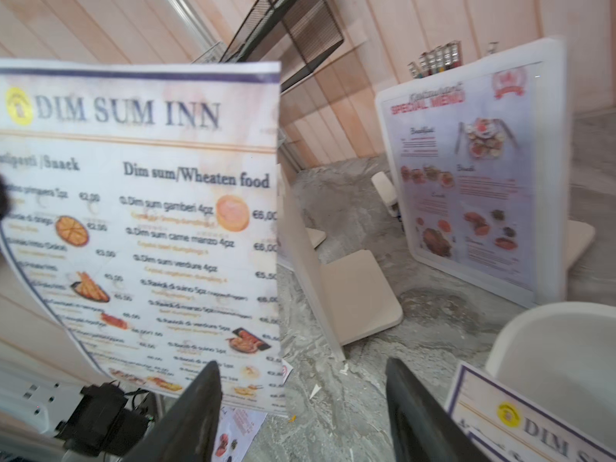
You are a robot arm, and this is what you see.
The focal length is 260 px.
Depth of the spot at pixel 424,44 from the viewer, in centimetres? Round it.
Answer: 46 centimetres
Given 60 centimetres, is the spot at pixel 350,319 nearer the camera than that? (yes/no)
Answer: yes
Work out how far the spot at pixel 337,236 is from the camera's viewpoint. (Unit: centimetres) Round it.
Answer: 55 centimetres
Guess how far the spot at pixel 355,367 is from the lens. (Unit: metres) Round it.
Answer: 0.34 metres
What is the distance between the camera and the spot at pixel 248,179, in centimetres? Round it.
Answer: 10 centimetres
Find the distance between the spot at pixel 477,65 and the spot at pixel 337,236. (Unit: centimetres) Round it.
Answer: 38 centimetres
